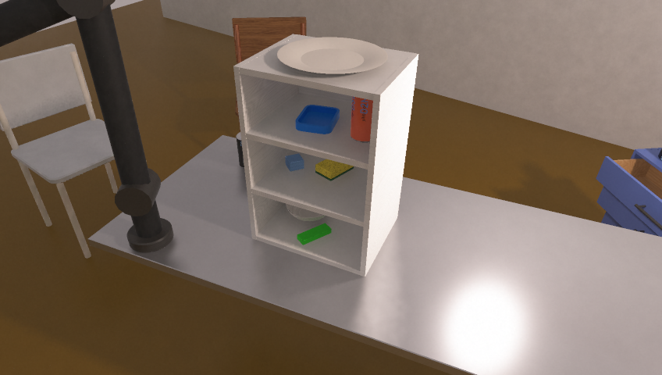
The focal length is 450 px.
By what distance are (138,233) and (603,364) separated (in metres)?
1.20

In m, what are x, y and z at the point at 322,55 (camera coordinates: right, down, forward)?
(-0.022, -0.319, 1.091)

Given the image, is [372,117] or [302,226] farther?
[302,226]

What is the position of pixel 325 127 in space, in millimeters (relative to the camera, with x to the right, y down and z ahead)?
(-14, -147, 1112)

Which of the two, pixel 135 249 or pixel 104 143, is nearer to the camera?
pixel 135 249

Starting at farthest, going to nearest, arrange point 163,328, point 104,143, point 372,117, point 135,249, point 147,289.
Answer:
1. point 104,143
2. point 147,289
3. point 163,328
4. point 135,249
5. point 372,117

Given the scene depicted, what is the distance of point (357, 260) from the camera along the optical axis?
1.24m

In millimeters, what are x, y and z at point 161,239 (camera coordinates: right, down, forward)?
(-472, 145, 1266)

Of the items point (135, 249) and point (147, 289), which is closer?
point (135, 249)

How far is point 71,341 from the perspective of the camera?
5.873ft

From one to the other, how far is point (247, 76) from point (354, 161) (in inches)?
12.72

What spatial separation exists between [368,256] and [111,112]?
0.71m

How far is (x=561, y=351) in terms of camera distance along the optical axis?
1.03m

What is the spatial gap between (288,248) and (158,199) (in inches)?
19.58

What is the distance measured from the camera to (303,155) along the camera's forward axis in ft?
4.46

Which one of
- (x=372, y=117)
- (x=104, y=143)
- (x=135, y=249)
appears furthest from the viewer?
(x=104, y=143)

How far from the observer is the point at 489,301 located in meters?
1.15

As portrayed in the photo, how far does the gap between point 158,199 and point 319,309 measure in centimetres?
69.4

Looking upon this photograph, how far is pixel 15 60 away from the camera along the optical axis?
197.7cm

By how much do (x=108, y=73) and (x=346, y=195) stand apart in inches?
24.78

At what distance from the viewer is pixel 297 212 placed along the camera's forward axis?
1.40 metres

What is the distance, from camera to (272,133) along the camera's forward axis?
1.12 metres

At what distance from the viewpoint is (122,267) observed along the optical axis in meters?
2.13
